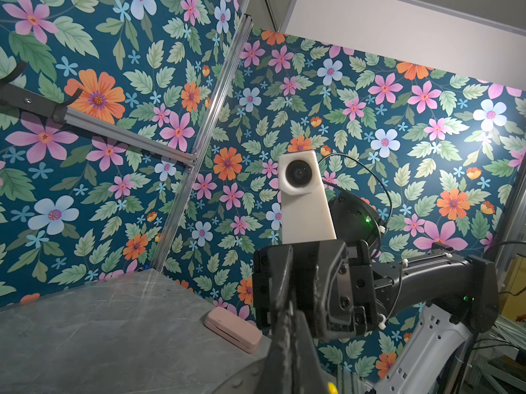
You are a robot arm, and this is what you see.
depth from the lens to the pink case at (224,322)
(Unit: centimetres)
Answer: Approximately 62.8 cm.
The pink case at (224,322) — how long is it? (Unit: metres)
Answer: Approximately 0.163 m.
